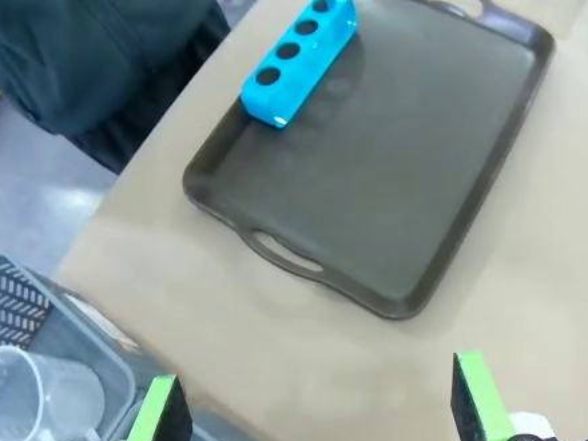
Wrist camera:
distance camera pixel (344,179)
I need it in m. Number only.
Answer:
0.503
Estimate how far from the lens pixel (364,110) is. I need it in m. Number only.
Answer:
0.527
Any idea how far pixel (539,63) is from pixel (405,368)? I need it in m. Number only.
Answer:
0.372
Tell me the distance from the camera to pixel (535,98). I need it in m. Number only.
Answer:
0.498
Checking: how far is pixel (249,226) from my camera right now? I need it in m. Number only.
Answer:
0.496
Now find how far pixel (535,98) is from pixel (344,179). I need it in m. Number only.
Answer:
0.245
How far does the camera sit from pixel (405,368)? I need it in m. Number only.
Answer:
0.430
